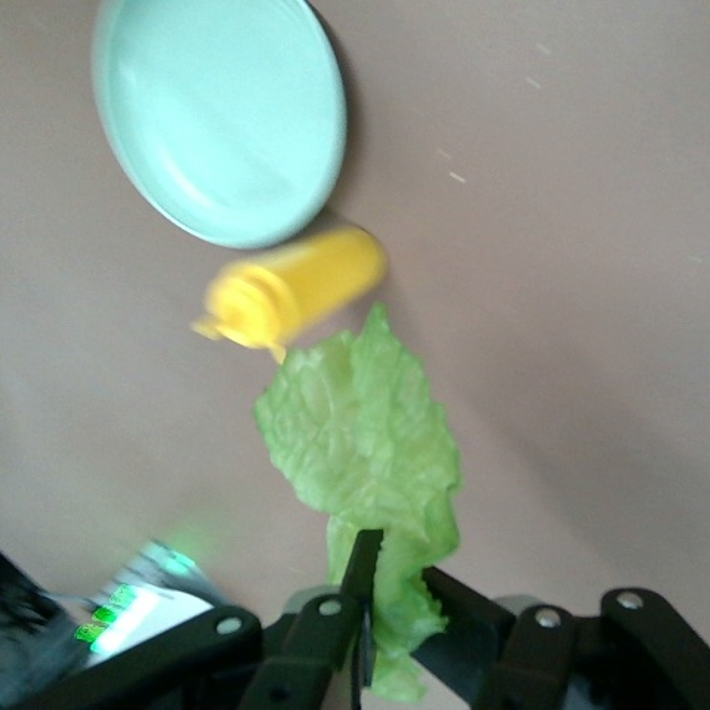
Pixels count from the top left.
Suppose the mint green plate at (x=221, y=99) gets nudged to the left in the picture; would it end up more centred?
no

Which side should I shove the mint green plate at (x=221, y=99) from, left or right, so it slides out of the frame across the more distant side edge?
left

